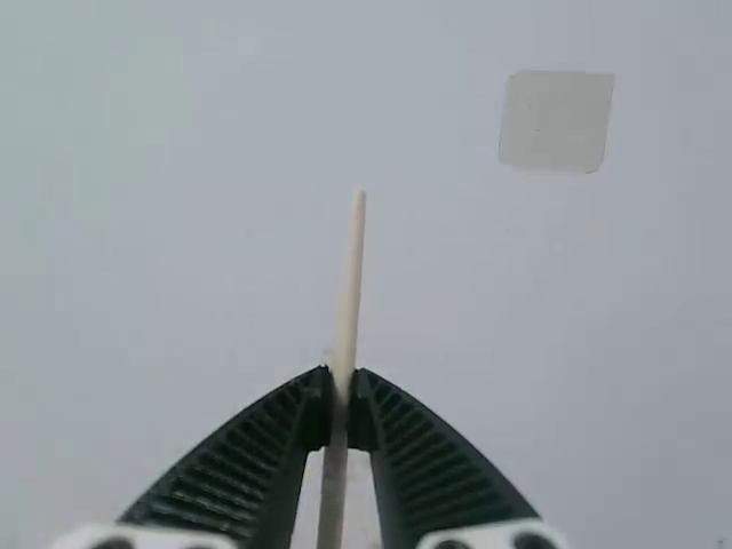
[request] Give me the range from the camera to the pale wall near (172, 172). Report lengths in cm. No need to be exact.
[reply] 33 cm
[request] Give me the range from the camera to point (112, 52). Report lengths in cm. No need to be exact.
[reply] 33 cm
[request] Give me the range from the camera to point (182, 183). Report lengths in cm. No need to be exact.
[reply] 33 cm
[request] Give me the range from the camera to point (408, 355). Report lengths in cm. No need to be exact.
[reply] 30 cm
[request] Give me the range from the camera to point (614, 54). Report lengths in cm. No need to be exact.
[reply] 28 cm
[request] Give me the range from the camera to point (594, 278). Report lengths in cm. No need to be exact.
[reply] 28 cm
